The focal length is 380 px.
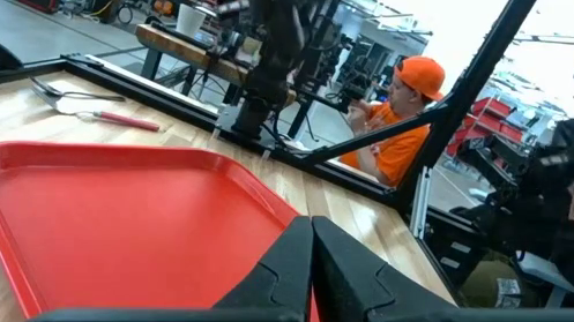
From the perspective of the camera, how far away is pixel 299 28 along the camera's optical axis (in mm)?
617

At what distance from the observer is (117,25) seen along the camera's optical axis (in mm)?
5229

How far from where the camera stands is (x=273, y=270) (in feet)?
0.231

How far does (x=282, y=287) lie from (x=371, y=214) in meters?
0.705

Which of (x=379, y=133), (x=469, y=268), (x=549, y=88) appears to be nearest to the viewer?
(x=379, y=133)

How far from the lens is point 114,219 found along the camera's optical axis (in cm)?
38.4

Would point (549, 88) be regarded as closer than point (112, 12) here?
Yes

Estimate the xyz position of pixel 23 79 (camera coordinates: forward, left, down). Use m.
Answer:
(0.594, 0.425, -0.133)

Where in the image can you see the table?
(220, 145)

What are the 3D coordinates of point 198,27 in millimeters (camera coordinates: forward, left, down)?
(2006, 477, -717)

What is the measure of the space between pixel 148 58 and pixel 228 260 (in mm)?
1627

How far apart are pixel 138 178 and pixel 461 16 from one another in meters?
4.533

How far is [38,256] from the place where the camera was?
0.990ft

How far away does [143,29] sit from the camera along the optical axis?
5.636 ft

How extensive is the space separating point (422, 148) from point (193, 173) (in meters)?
0.496

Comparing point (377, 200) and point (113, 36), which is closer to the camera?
point (377, 200)

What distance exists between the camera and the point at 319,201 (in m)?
0.688

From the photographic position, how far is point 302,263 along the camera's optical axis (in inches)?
2.90
